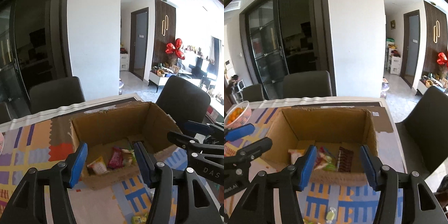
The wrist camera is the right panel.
Find the depth of pixel 420,142.
(A) 0.11 metres
(B) 0.47 metres
(C) 0.22 metres
B
Pixel 345,82 vs pixel 416,50: is the first one farther from the camera?
(A) Yes
(B) No
B
Measured from the camera, is pixel 388,109 farther than pixel 338,48?
(A) No
(B) Yes
A
Judge whether pixel 361,74 lies more than 0.7 metres away from the camera.
(A) Yes
(B) No
A
